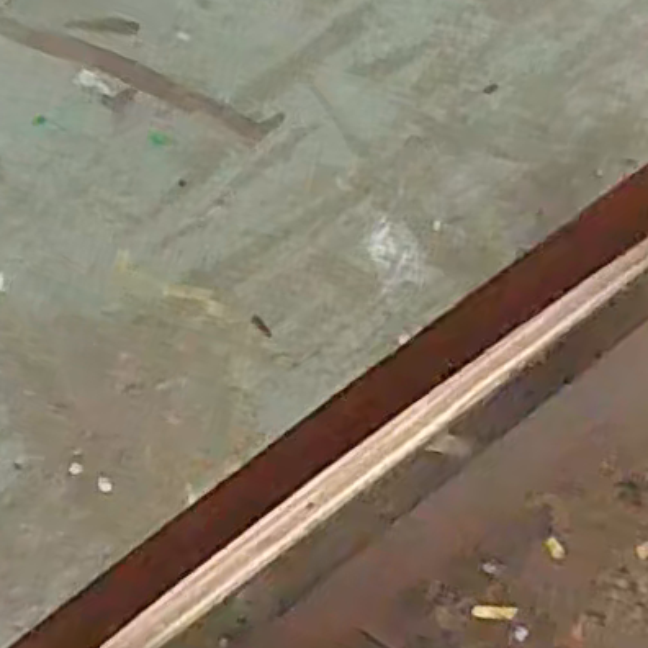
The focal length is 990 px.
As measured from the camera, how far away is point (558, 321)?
56.1 centimetres

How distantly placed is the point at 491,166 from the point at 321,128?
114 mm

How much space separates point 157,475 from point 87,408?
2.34 inches

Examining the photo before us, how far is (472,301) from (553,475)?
99.4 centimetres

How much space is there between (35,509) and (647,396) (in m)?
1.111

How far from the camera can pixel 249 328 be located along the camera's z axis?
24.53 inches

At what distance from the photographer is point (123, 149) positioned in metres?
0.650

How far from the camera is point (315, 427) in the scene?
504 mm

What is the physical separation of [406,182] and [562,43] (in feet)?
0.503

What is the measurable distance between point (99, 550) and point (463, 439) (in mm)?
225

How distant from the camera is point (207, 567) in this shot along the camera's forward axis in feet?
1.707

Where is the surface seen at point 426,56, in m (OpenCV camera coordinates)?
(0.070, -0.184, 0.677)

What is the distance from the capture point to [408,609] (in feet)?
4.621

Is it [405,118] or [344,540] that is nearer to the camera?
[344,540]

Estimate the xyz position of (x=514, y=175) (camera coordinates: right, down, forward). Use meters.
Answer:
(0.122, -0.096, 0.647)

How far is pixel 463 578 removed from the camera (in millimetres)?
1422

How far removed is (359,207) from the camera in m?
0.643

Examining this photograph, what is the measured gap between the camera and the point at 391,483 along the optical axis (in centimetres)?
60.3

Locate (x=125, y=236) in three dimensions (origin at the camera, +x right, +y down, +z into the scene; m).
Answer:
(-0.129, -0.057, 0.634)
